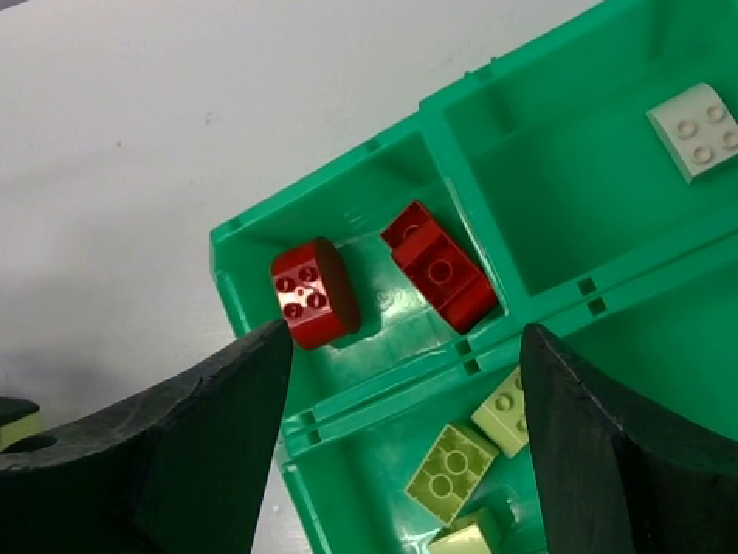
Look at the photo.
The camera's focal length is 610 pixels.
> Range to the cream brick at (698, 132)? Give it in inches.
11.7 inches
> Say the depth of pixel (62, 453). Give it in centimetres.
7.3 centimetres
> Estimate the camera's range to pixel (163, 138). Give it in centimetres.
46.0 centimetres
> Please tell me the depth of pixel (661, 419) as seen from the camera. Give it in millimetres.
84 millimetres
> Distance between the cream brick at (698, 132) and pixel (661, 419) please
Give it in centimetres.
26.6 centimetres
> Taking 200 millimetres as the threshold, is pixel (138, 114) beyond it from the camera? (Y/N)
Y
